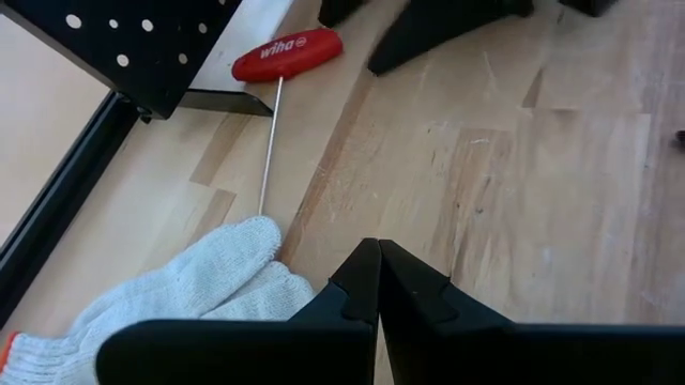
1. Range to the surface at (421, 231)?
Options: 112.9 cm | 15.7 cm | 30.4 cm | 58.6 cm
15.7 cm
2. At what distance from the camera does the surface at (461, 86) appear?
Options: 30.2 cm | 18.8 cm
18.8 cm
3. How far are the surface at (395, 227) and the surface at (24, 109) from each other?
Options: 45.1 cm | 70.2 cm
45.1 cm
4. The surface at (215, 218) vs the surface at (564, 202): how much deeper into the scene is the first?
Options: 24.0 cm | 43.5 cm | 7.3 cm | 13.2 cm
7.3 cm
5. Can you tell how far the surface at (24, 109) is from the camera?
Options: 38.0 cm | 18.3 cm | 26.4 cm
38.0 cm
